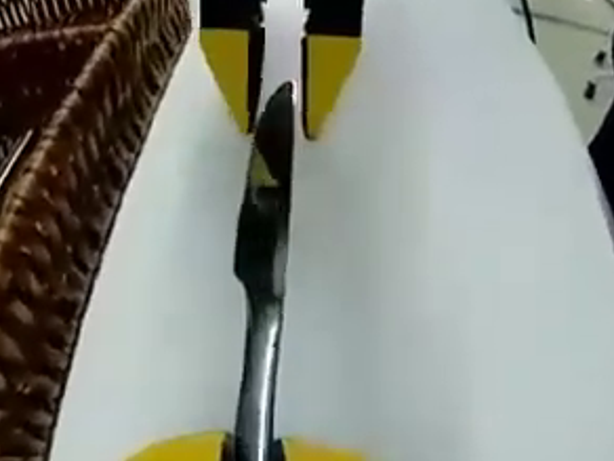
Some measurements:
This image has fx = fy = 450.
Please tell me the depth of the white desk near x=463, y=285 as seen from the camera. approximately 14.9 cm
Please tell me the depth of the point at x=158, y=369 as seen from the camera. approximately 12.9 cm
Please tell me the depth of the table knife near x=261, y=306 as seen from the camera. approximately 13.4 cm
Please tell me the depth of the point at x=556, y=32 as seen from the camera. approximately 152.9 cm
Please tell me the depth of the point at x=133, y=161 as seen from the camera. approximately 17.6 cm
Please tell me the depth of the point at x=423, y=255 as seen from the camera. approximately 15.5 cm
